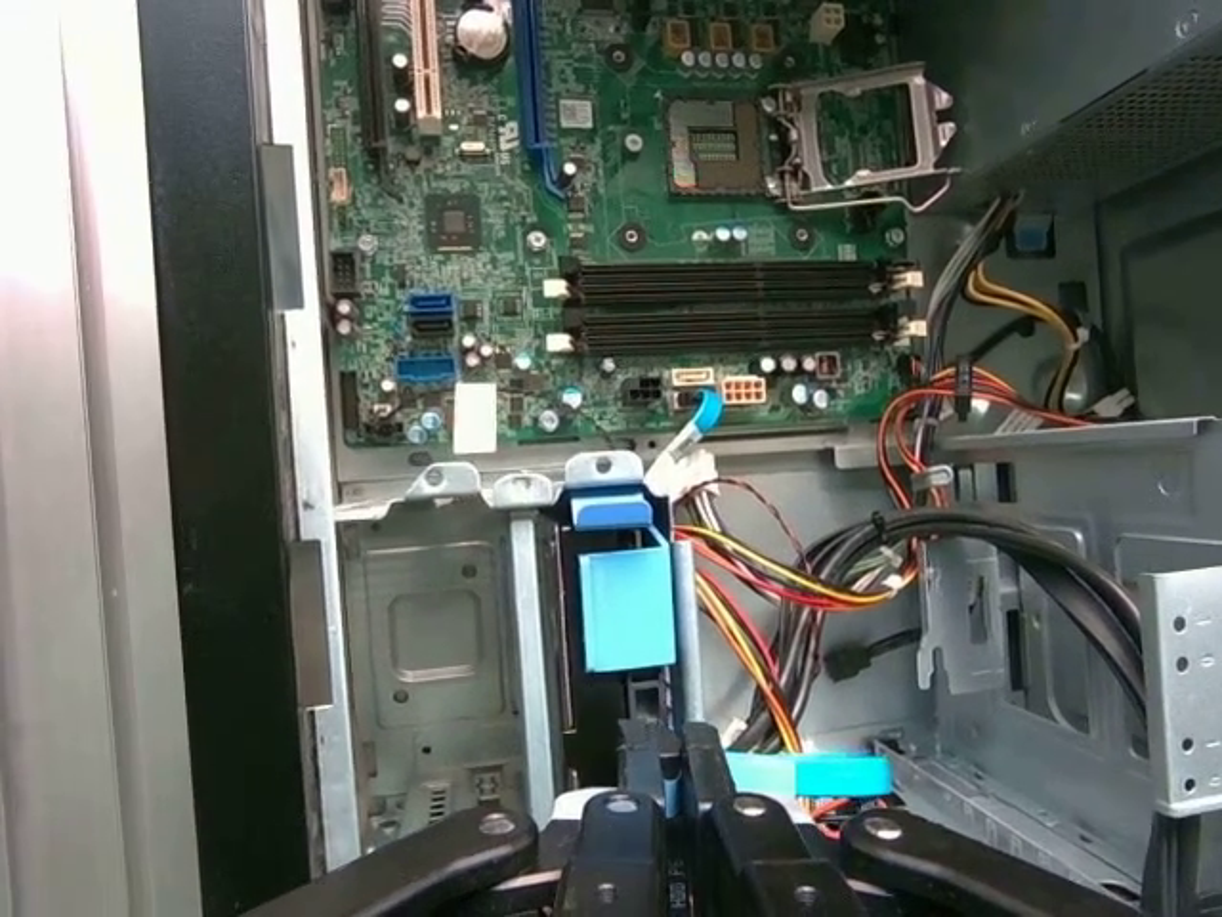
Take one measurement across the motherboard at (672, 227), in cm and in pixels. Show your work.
Real size ≈ 24.1 cm
Edges: (327, 227), (904, 227)
Size in the image = 904 - 327 = 577 px
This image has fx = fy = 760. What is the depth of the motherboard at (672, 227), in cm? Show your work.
Distance from the camera = focal length · real size / size in the image = 760 · 24.1 / 577 = 31.7 cm
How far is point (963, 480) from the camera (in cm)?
33.7
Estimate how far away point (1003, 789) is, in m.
0.291
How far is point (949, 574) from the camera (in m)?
0.287
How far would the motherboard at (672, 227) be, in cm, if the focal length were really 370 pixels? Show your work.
Distance from the camera = focal length · real size / size in the image = 370 · 24.1 / 577 = 15.5 cm
